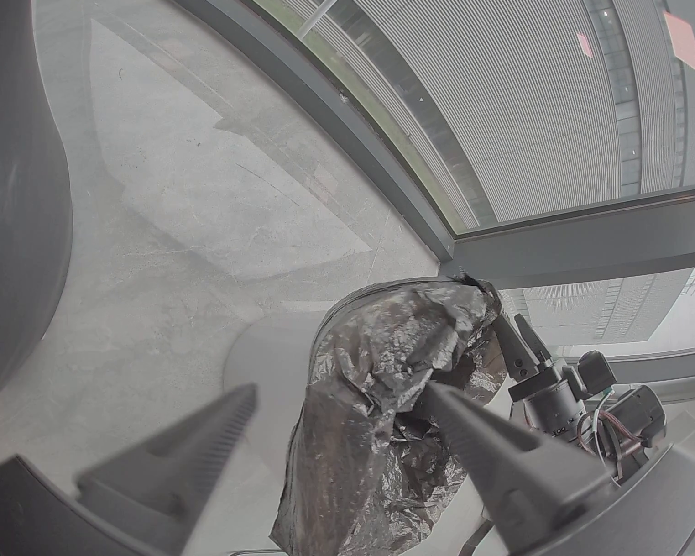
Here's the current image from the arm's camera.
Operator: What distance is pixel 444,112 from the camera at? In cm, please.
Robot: 39.6
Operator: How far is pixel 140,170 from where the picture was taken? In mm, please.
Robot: 215
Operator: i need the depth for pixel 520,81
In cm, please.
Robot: 28.0
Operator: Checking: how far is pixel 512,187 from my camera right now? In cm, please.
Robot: 48.2
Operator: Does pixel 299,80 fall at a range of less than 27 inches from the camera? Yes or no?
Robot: Yes.
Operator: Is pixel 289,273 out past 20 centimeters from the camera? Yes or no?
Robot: Yes.
